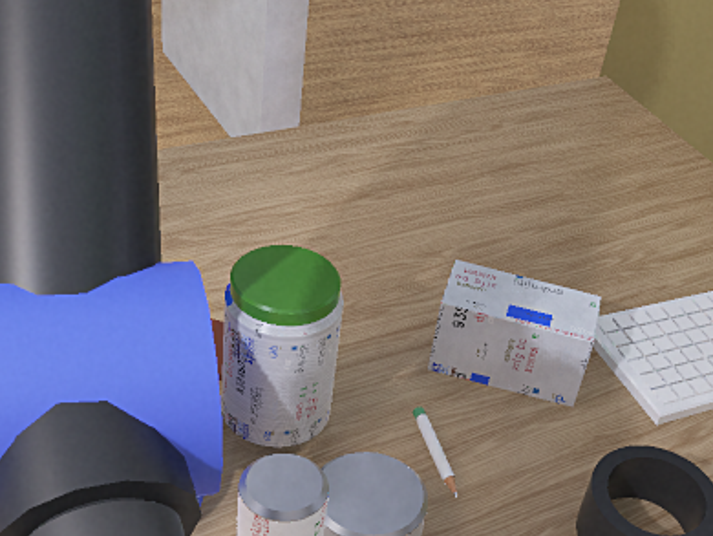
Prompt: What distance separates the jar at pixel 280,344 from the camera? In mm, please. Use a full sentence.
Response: The distance between the lens and the jar at pixel 280,344 is 790 mm.

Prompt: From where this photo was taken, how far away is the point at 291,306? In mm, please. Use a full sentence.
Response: From the viewpoint of this photo, the point at 291,306 is 781 mm away.

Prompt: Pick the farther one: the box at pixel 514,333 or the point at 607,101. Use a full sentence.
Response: From the camera's viewpoint, the farther of the box at pixel 514,333 and the point at 607,101 is the point at 607,101.

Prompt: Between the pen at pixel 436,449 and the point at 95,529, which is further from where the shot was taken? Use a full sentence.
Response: Of the point at 95,529 and the pen at pixel 436,449, the camera is farther from the pen at pixel 436,449.

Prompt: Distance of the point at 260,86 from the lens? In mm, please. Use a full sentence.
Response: Looking through the camera, the point at 260,86 is about 2306 mm away.

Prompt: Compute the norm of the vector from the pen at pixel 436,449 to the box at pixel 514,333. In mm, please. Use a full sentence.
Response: The pen at pixel 436,449 and the box at pixel 514,333 sit about 117 mm from each other.

